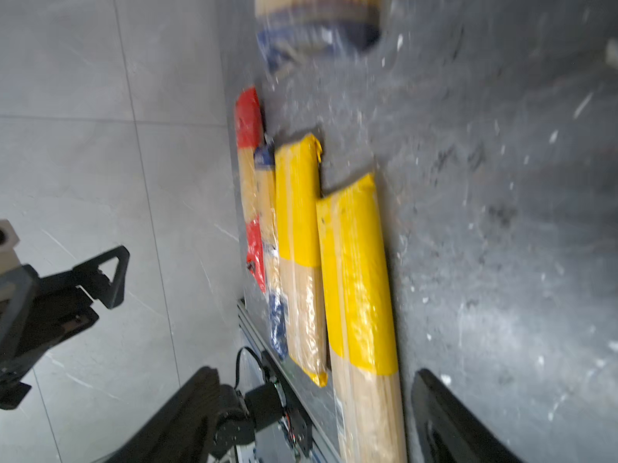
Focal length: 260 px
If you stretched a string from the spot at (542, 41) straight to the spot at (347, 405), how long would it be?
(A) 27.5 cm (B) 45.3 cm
A
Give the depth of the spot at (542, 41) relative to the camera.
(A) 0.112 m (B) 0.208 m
A
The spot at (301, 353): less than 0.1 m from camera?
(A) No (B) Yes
A
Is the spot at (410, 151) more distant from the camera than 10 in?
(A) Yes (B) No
B
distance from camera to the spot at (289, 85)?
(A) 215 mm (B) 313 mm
B
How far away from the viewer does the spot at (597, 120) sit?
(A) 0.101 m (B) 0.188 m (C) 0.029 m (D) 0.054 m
A
